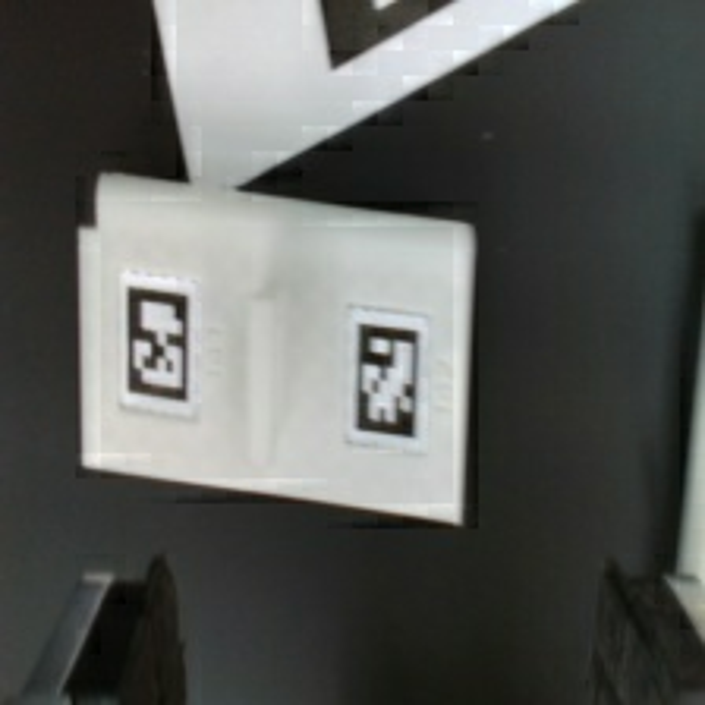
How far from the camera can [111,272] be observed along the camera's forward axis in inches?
6.23

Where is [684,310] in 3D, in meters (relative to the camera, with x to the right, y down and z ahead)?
(0.107, -0.007, 0.163)

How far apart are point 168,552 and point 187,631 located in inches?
0.70

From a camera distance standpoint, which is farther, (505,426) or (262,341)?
(505,426)

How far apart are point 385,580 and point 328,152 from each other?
86 millimetres

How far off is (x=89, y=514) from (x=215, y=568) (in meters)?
0.047

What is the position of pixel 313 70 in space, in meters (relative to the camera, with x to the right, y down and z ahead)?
(-0.014, -0.051, 0.162)

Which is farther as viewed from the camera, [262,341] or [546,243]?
[546,243]

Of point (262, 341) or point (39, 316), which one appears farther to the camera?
point (39, 316)

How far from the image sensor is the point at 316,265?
15.5 cm

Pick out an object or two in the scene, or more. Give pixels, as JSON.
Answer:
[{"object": "tag", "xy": [394, 26]}]

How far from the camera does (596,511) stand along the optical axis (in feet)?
0.559

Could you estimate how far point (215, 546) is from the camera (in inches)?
7.01

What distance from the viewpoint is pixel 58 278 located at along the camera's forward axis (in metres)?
0.172

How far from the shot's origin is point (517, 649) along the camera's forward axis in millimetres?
176

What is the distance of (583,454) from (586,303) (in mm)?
29

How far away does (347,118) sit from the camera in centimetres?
16.3

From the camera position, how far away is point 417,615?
177 mm
